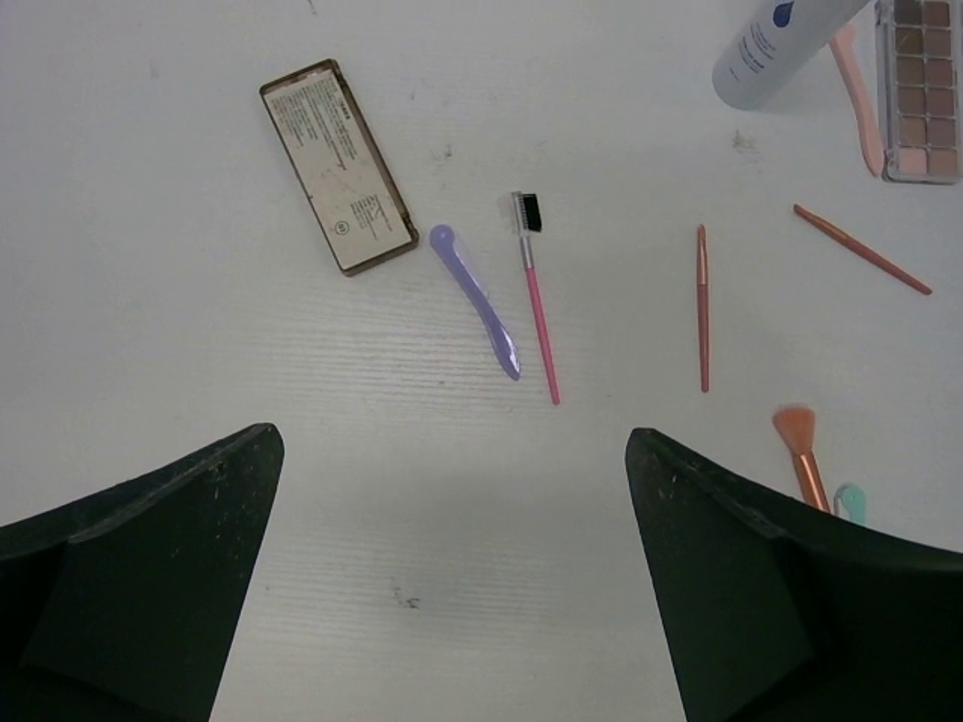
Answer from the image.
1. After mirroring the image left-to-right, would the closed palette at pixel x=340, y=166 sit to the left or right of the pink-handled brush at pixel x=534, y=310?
right
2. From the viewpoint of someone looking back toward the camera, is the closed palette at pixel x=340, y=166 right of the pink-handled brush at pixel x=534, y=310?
yes
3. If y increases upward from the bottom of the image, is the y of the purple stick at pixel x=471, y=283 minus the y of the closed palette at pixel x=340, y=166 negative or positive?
negative
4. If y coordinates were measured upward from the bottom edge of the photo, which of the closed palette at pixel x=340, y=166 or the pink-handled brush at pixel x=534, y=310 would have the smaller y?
the pink-handled brush
